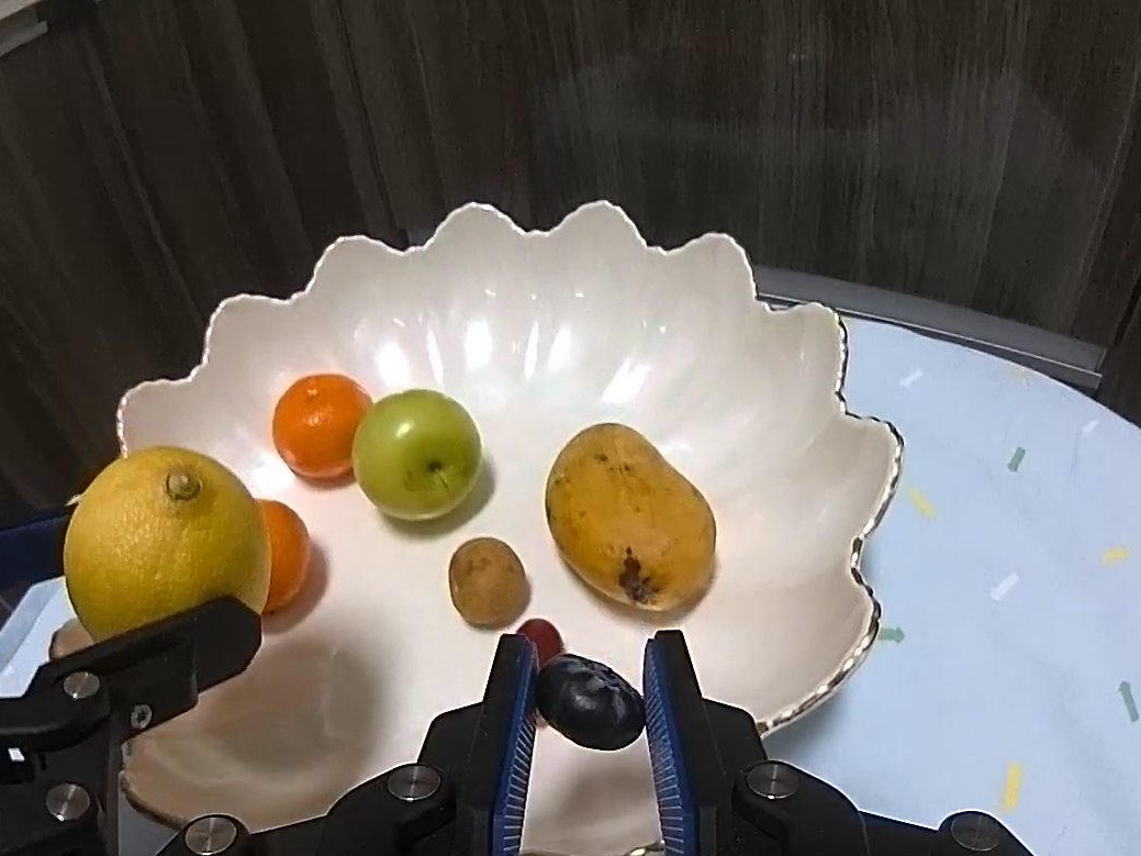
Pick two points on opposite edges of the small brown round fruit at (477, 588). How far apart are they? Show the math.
Actual span ≈ 2.6 cm
Opposite edges: (452, 601), (523, 566)
Apparent span = √((523 - 452)² + (601 - 566)²) = 79 px
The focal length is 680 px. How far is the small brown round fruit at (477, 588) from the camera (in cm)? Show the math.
Distance = focal length · actual span / apparent span = 680 · 2.6 / 79 = 22.4 cm
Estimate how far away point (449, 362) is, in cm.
30.5
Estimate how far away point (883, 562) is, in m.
0.23
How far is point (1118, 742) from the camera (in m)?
0.17
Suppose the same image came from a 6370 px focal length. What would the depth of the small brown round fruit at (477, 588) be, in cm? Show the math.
Distance = focal length · actual span / apparent span = 6370 · 2.6 / 79 = 209.6 cm
